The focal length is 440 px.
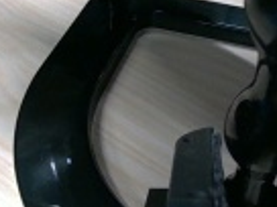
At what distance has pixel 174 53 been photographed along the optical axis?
0.31 metres

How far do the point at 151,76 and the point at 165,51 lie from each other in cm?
2.6

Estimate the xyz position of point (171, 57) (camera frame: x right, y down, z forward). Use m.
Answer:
(0.024, -0.031, 0.304)

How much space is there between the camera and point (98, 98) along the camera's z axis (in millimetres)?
275

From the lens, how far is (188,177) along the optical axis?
0.09 m

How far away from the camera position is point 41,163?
231 millimetres

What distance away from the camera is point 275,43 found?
72 millimetres

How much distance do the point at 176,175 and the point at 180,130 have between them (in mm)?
174

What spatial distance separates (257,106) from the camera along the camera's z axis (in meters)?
0.08

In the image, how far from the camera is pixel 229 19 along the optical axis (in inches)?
12.40

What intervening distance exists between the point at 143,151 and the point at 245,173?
0.523ft

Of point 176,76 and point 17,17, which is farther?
point 17,17

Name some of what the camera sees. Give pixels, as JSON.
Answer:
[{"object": "base ring", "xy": [58, 149]}]

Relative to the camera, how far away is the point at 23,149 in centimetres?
23.7

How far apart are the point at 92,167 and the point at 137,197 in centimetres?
2.8

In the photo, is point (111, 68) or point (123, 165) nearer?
point (123, 165)

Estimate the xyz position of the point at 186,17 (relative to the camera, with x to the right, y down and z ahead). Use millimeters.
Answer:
(35, -61, 320)
